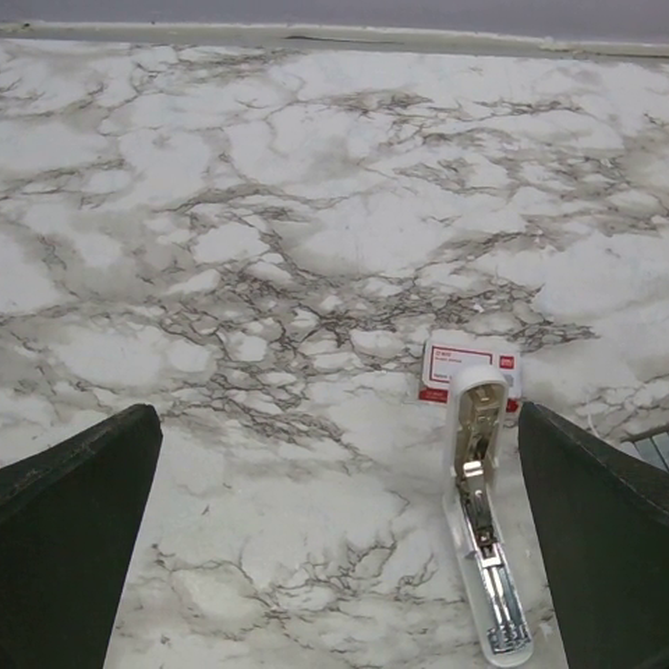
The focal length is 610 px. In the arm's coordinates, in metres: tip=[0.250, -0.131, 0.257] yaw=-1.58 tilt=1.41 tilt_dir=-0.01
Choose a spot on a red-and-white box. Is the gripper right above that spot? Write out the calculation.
Red-and-white box: pixel (445, 356)
Spot straight below the gripper: (331, 584)
Error right in the image ~ 0.076 m
Error up in the image ~ 0.147 m
Image right, in the arm's axes = (cos(yaw), sin(yaw)) = (cos(-1.58), sin(-1.58)) = (-0.009, -1.000)
Image up, in the arm's axes = (-sin(yaw), cos(yaw)) = (1.000, -0.009)
Move = error right * image right + error up * image up = 0.076 * (-0.009, -1.000) + 0.147 * (1.000, -0.009) = (0.146, -0.077) m
Goal = tip + move = (0.250, -0.131) + (0.146, -0.077) = (0.396, -0.208) m
Length of the move = sqrt(0.146**2 + (-0.077)**2) = 0.165 m
Lined up (within 0.02 m)? 0.165 >= 0.02, so no
